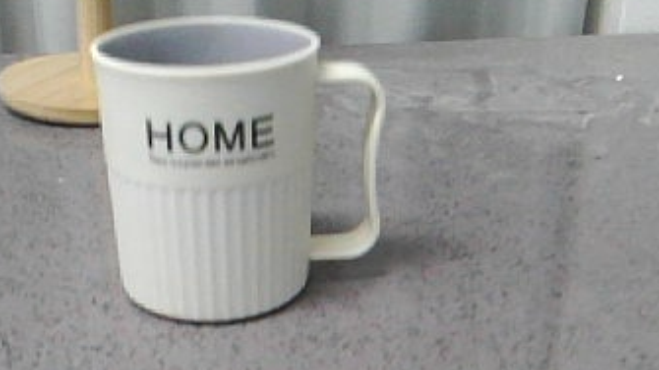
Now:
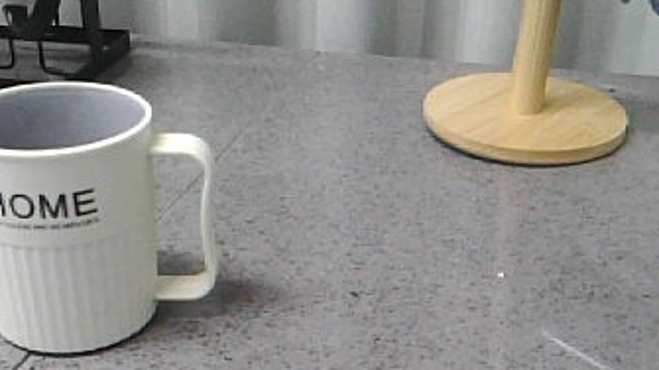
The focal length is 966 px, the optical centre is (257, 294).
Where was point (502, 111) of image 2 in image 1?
[77, 79]
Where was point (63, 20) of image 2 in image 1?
out of view
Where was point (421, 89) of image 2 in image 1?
out of view
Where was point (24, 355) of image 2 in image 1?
out of view
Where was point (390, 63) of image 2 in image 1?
out of view
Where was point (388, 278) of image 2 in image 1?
out of view
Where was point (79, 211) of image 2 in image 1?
out of view
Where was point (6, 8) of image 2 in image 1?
out of view
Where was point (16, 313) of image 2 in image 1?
out of view
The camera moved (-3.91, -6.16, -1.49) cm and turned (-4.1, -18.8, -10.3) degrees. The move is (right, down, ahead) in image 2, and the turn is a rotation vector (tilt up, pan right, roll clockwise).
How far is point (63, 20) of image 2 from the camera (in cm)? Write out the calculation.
In image 1: out of view, so can't triangulate
Depth ≈ 80.4 cm
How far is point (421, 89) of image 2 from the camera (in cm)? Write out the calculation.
In image 1: out of view, so can't triangulate
Depth ≈ 69.1 cm
